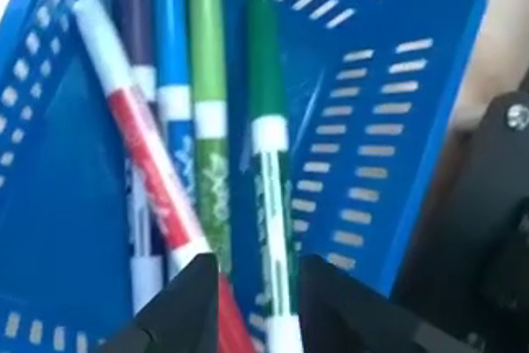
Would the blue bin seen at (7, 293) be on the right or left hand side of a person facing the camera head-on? Right
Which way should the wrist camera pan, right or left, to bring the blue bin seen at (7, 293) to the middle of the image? Left
